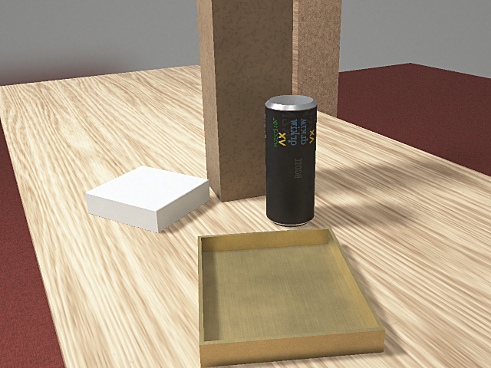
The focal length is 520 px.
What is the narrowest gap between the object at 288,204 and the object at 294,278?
39 mm.
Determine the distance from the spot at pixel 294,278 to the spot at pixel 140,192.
221 mm.
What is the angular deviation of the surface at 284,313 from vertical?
90°.
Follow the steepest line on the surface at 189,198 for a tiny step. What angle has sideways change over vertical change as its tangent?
0°.
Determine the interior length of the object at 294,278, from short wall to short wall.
152 mm.
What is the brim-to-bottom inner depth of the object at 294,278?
17 mm.
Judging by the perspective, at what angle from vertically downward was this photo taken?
67°.
